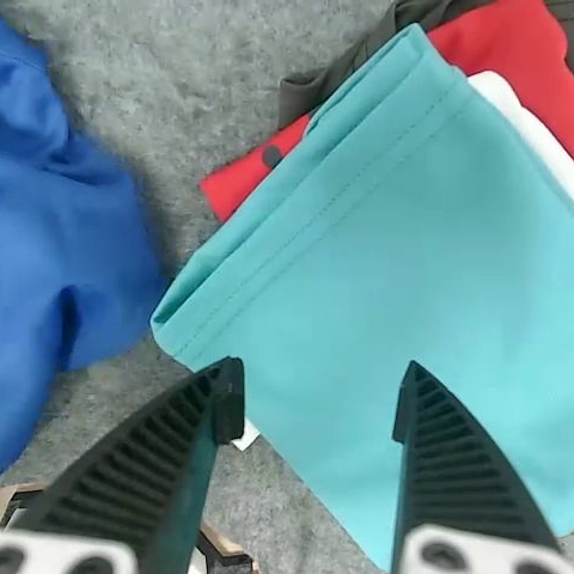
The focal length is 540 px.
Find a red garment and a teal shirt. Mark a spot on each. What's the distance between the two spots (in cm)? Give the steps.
Red garment: at (512, 38), depth ~ 19.0 cm
Teal shirt: at (410, 236), depth ~ 17.4 cm
Gap across the image ~ 8.1 cm
Depth gap = 19.0 - 17.4 = 1.6 cm
Total distance = sqrt(gap across the image**2 + depth gap**2) = sqrt(8.1**2 + 1.6**2) = 8.3 cm
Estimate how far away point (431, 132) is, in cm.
15.7
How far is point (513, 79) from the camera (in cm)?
19.4
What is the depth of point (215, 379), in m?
0.12
